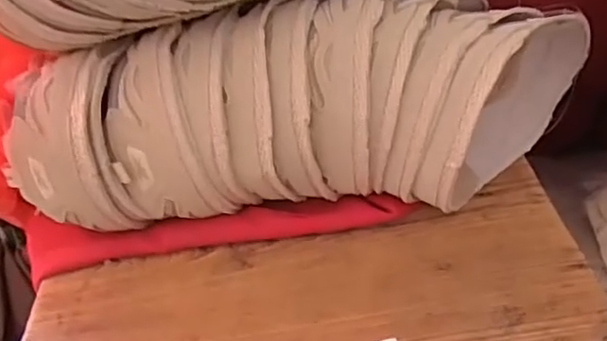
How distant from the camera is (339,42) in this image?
1.407ft

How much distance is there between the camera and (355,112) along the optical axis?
0.427 m

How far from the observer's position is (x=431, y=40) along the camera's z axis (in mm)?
429

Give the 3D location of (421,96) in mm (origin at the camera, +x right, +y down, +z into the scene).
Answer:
(82, -50, 420)

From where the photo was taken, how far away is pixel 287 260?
0.466 meters

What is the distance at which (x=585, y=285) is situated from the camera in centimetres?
42.7

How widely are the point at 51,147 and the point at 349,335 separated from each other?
0.250 metres

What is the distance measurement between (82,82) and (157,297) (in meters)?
0.167

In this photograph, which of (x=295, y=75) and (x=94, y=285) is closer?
(x=295, y=75)

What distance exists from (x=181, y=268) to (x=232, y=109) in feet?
0.451

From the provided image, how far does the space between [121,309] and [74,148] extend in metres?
0.124

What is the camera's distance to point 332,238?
0.478 m

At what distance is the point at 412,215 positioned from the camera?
485mm

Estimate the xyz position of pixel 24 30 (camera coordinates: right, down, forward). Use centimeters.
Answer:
(-19.4, -9.6, 44.1)

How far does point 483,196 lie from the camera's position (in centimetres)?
49.7

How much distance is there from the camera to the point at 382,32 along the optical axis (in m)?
0.428

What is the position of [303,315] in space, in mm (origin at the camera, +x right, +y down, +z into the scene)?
(1, 105, 430)

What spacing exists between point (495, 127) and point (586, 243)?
17.1 centimetres

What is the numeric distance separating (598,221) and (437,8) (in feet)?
0.933

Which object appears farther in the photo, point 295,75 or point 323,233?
point 323,233
